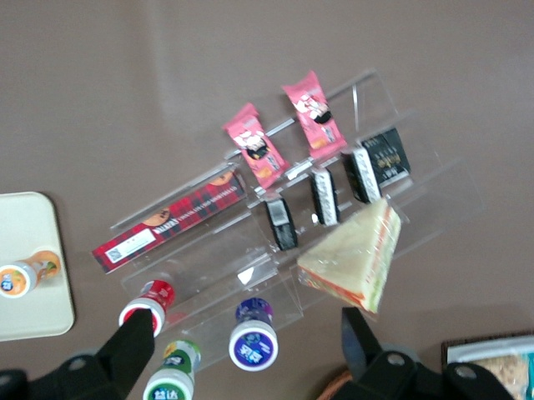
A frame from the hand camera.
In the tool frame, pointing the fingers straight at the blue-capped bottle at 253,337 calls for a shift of 11 millimetres to the left and 128 millimetres down.
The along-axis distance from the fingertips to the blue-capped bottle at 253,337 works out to 193 millimetres.
